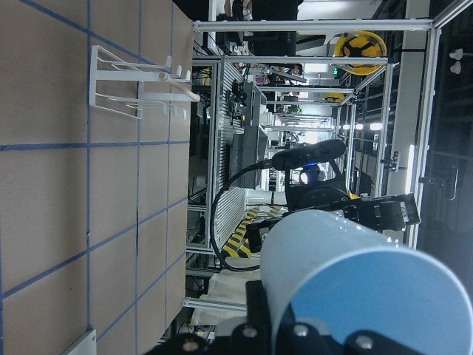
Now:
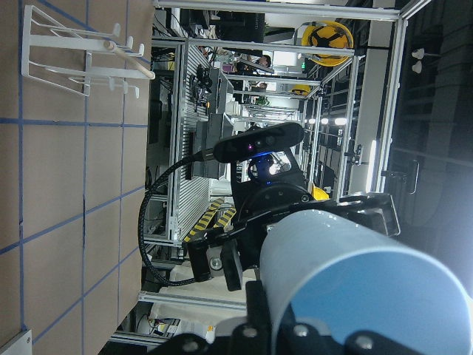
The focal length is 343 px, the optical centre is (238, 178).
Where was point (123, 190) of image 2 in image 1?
[169, 202]
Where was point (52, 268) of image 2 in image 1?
[112, 274]
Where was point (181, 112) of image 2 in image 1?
[218, 126]
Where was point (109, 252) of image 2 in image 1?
[158, 260]
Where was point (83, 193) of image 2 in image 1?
[136, 206]
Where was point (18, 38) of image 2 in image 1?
[86, 74]
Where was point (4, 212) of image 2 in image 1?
[76, 224]
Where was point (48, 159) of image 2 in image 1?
[109, 176]
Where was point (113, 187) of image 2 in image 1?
[161, 199]
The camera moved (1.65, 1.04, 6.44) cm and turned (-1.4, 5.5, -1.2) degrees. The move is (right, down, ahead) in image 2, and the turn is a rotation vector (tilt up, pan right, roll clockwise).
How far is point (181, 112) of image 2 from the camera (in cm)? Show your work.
In image 1: (218, 126)
Lens distortion: small
Corrected for the turn = (218, 126) rotated by (1.4, -5.5, 1.2) degrees = (186, 116)
Shift in x = 186 - 181 = 5 px, too small to triangulate
Depth by eye ≈ 192.4 cm
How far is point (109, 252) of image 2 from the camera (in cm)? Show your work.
In image 1: (158, 260)
Lens distortion: small
Corrected for the turn = (158, 260) rotated by (1.4, -5.5, 1.2) degrees = (121, 251)
Shift in x = 121 - 109 = 12 px
Pixels from centre = 121 - 238 = -117 px
Depth = (focal length × move right - pixels from centre × move ahead) / shift = (343 × 1.65 - (-117) × 6.44) / 12 = (565.95 - (-753.48)) / 12 = 1319.43 / 12 = 110.0 cm
